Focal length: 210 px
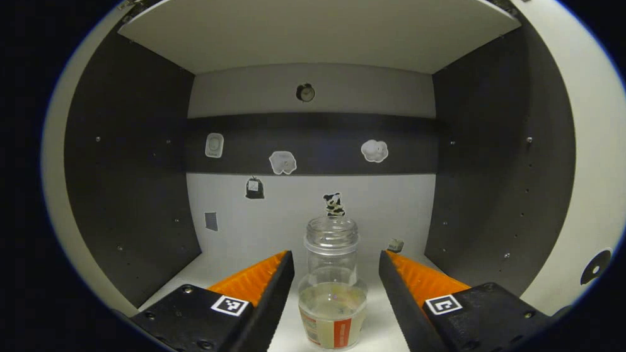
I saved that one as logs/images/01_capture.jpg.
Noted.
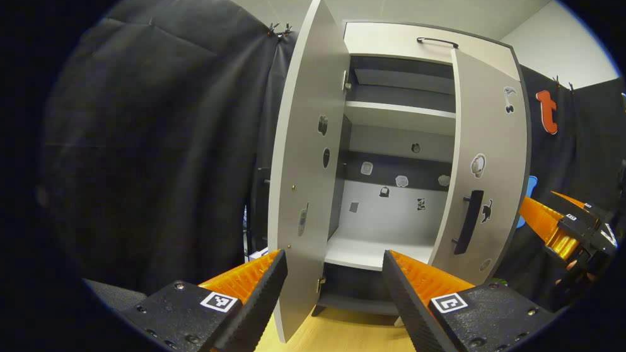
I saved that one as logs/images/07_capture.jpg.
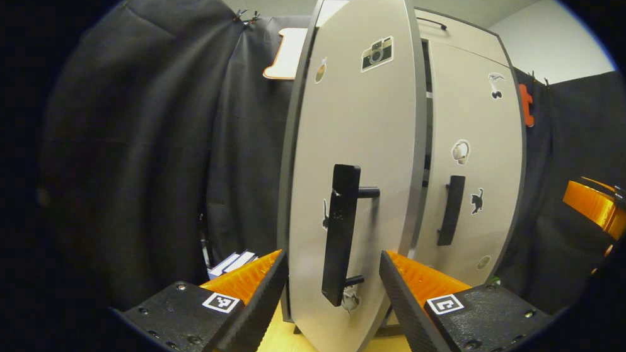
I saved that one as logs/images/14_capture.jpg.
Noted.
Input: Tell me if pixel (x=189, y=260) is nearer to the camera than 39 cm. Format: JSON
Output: {"answer": false}
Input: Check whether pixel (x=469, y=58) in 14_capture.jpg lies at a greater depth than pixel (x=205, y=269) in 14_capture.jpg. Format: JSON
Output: {"answer": false}
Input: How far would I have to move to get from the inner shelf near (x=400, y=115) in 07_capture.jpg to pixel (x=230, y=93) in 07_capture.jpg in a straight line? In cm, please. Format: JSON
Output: {"answer_cm": 63}
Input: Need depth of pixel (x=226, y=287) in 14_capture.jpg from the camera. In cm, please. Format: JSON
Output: {"answer_cm": 9}
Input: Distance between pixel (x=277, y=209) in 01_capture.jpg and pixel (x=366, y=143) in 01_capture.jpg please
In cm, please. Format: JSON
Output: {"answer_cm": 20}
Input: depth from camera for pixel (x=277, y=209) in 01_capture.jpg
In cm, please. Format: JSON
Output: {"answer_cm": 34}
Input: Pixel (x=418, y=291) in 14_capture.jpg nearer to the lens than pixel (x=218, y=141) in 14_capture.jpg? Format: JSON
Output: {"answer": true}
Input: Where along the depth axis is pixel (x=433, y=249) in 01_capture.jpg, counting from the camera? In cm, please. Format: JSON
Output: {"answer_cm": 32}
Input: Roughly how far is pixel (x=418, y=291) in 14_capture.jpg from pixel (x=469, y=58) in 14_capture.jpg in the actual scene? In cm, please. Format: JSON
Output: {"answer_cm": 55}
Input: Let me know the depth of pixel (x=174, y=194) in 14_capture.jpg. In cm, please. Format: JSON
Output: {"answer_cm": 62}
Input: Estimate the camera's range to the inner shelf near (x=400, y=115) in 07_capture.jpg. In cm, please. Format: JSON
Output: {"answer_cm": 47}
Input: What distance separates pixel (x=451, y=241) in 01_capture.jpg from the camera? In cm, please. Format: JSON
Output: {"answer_cm": 27}
